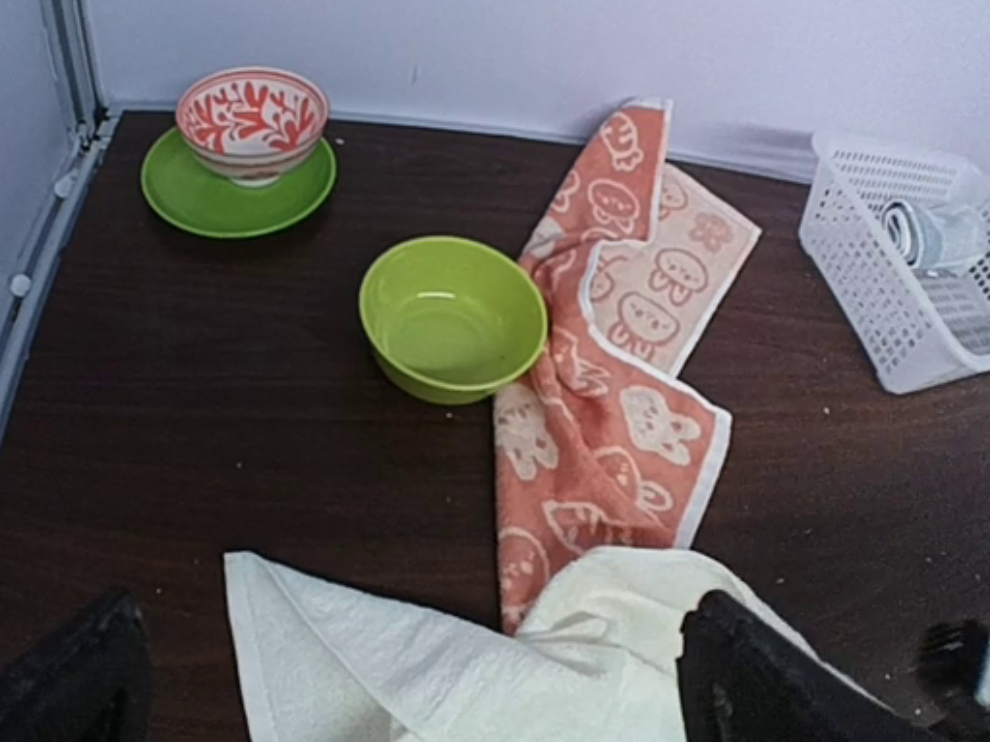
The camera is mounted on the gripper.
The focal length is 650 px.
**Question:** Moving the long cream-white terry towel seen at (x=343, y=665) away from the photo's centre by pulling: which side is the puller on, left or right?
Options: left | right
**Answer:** left

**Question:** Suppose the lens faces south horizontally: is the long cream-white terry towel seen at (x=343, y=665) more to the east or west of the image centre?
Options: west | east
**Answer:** east

